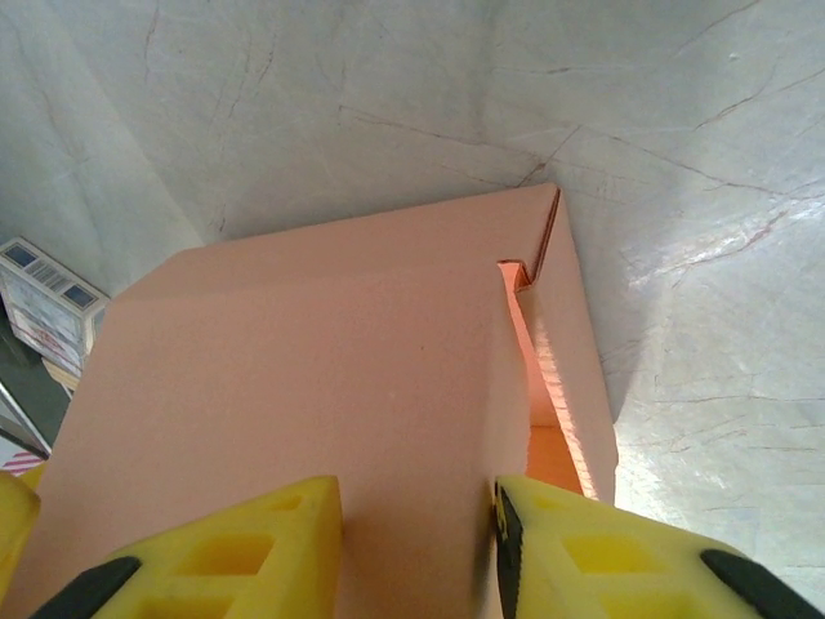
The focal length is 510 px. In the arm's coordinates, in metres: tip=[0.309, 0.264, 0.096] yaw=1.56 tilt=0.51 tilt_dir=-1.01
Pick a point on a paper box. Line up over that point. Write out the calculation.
Paper box: pixel (351, 348)
Spot straight below the gripper: (414, 502)
Offset right in the picture: about -0.028 m
Offset up in the picture: about 0.004 m
Picture right, in the arm's axes = (cos(yaw), sin(yaw)) = (cos(1.56), sin(1.56)) = (0.011, 1.000)
Picture up, in the arm's axes = (-sin(yaw), cos(yaw)) = (-1.000, 0.011)
Move = offset right * picture right + offset up * picture up = -0.028 * (0.011, 1.000) + 0.004 * (-1.000, 0.011) = (-0.004, -0.028) m
Target = tip + move = (0.309, 0.264) + (-0.004, -0.028) = (0.305, 0.236) m
Distance to move = sqrt((-0.004)^2 + (-0.028)^2) = 0.028 m
Lined up already (within 0.02 m)? 0.028 >= 0.02, so no
